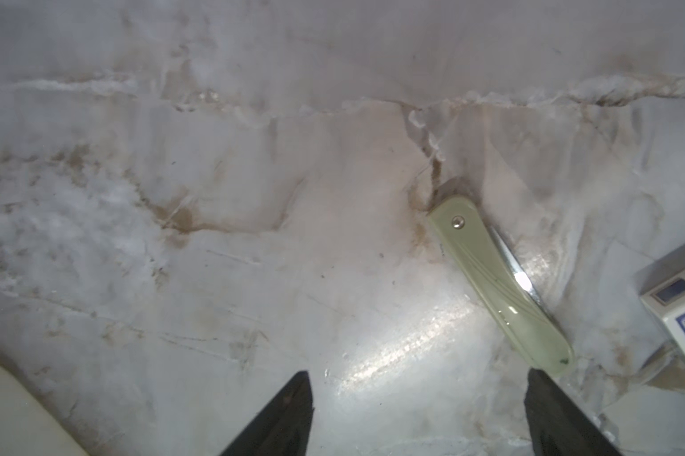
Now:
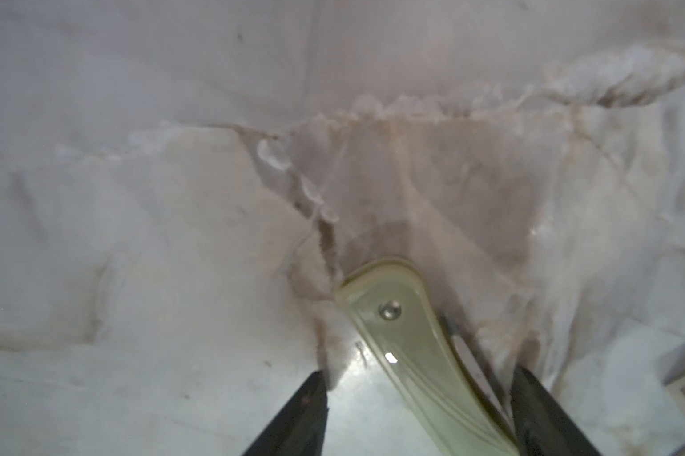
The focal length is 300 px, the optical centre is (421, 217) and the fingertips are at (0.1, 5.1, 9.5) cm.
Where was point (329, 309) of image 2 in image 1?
[428, 218]
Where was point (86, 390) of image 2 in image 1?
[260, 266]
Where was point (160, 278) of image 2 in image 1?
[332, 189]
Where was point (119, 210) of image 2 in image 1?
[322, 144]
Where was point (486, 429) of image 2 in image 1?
[527, 303]
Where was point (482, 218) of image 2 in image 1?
[528, 165]
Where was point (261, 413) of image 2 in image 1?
[368, 294]
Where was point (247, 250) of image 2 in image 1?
[388, 174]
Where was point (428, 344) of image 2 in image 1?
[483, 245]
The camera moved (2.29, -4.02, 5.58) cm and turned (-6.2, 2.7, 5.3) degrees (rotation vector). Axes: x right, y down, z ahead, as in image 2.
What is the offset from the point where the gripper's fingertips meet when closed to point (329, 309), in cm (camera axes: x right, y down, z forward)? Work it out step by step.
Match in image 1: (428, 218)
Lens distortion: small
With the camera's turn undone = (428, 218) rotated by (6.2, -2.7, -5.3) degrees = (412, 185)
Parallax in y = 185 - 309 = -124 px
Pixels from centre = 185 - 217 = -32 px
Depth = (focal length * move down - pixels from centre * move ahead) / parallax = (300 * (-4.02) - (-32) * 5.58) / (-124) = (-1206 - (-178.56)) / (-124) = -1027.44 / (-124) = 8.3 cm
Right of the camera: about -2.5 cm
Down from the camera: about 2.4 cm
From the fingertips = (right, down, depth) - fingertips = (-2.5, 2.4, 8.3) - (0.1, 5.1, 9.5) = (-2.6, -2.7, -1.2) cm
Between the fingers? no
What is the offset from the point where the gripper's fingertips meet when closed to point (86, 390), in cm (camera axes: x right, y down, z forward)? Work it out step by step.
Match in image 1: (260, 266)
Lens distortion: small
With the camera's turn undone = (260, 266) rotated by (6.2, -2.7, -5.3) degrees = (248, 249)
Parallax in x = 248 - 86 = 162 px
Pixels from centre = 248 - 421 = -173 px
Depth = (focal length * move right - pixels from centre * move ahead) / parallax = (300 * 2.29 - (-173) * 5.58) / 162 = (687 - (-965.34)) / 162 = 1652.34 / 162 = 10.2 cm
Right of the camera: about -11.4 cm
Down from the camera: about 5.5 cm
From the fingertips = (right, down, depth) - fingertips = (-11.4, 5.5, 10.2) - (0.1, 5.1, 9.5) = (-11.5, 0.4, 0.7) cm
Between the fingers? no
